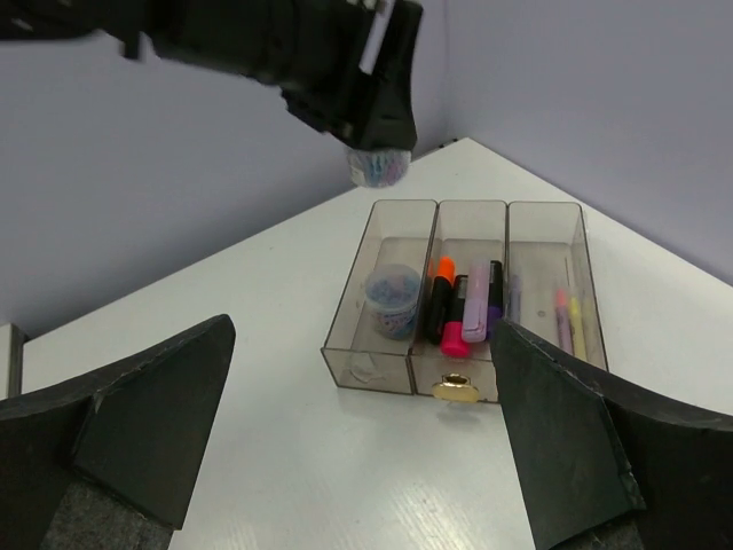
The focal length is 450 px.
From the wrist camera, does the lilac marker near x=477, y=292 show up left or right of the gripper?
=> right
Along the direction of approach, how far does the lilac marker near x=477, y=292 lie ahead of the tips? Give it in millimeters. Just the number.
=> 201
